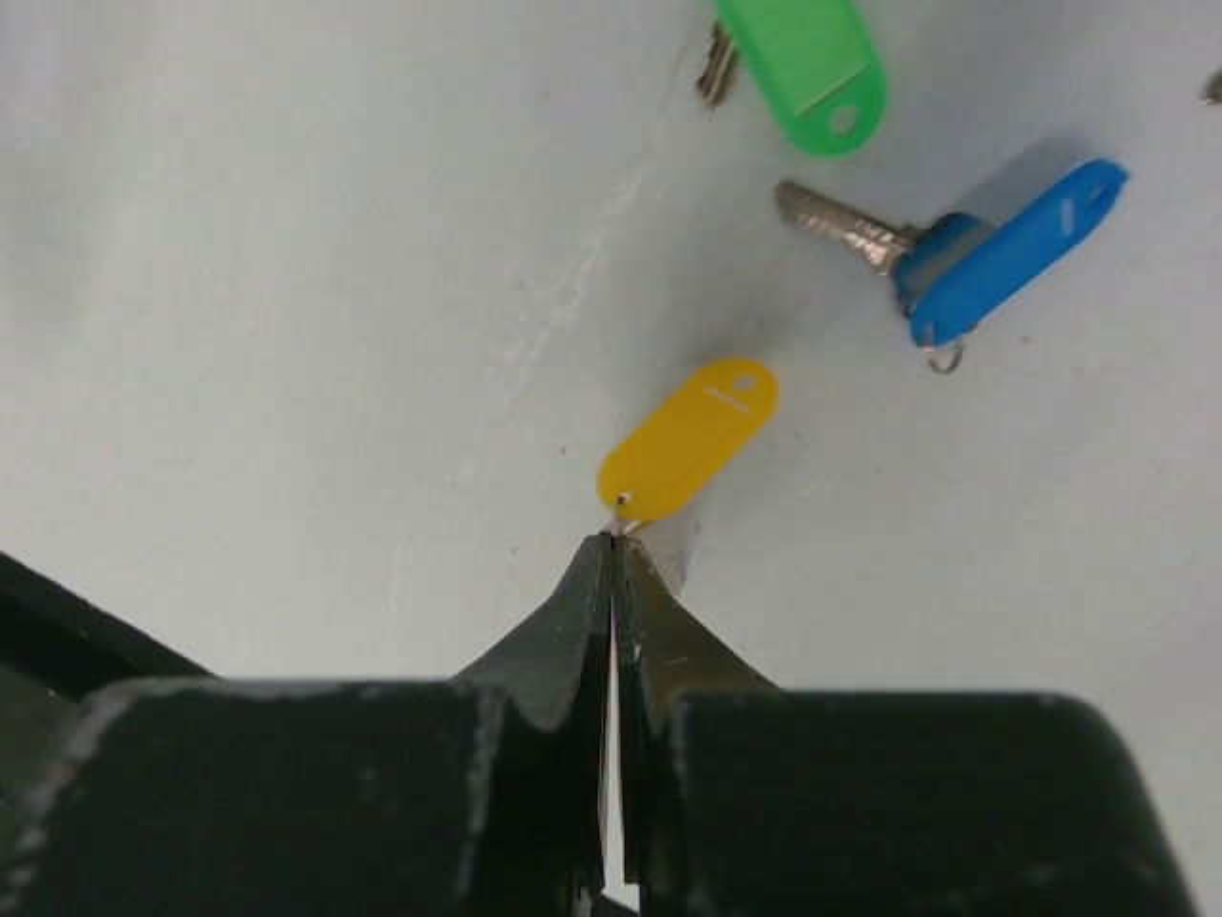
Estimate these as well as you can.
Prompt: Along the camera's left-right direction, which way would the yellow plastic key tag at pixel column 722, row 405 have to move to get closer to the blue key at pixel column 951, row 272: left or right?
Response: right

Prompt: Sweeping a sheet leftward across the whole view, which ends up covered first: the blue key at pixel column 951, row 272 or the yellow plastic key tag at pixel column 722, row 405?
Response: the blue key

